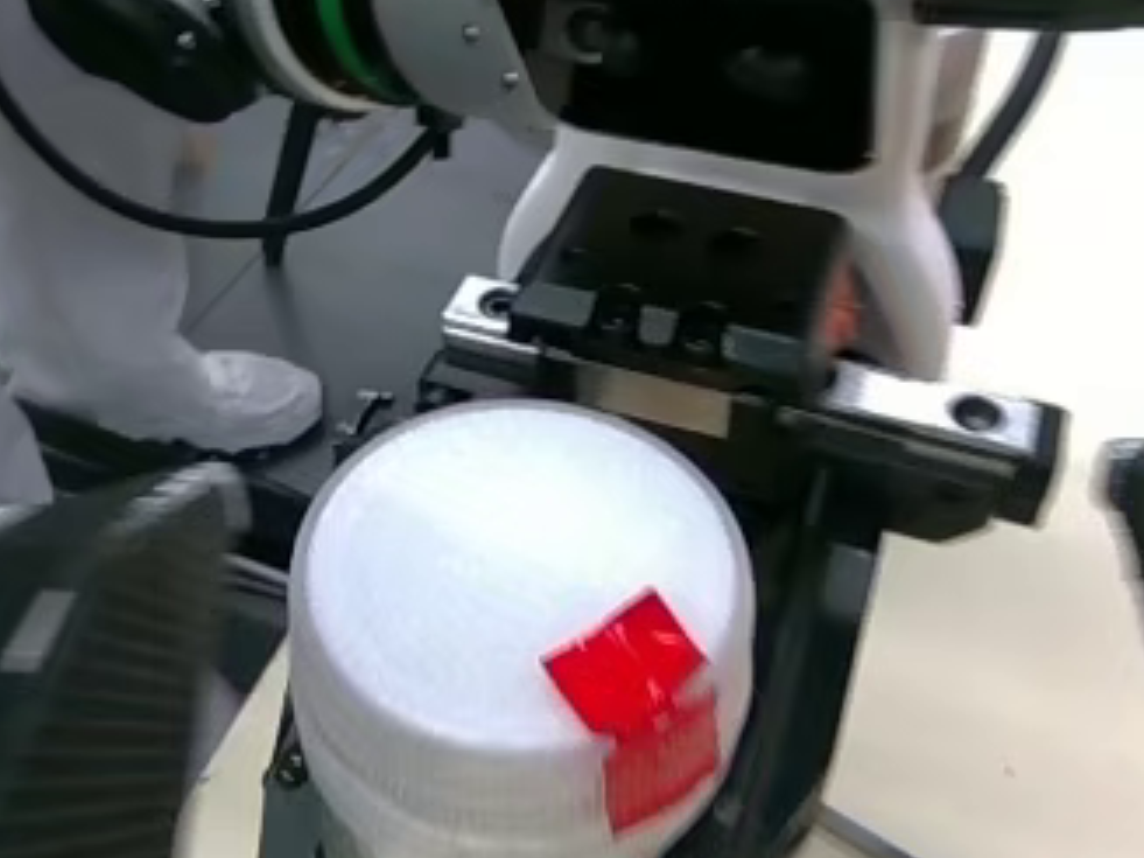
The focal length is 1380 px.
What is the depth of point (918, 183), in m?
0.191
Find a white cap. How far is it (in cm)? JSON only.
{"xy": [495, 527], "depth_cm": 11.2}
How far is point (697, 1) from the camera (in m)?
0.149
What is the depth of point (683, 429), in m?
0.172
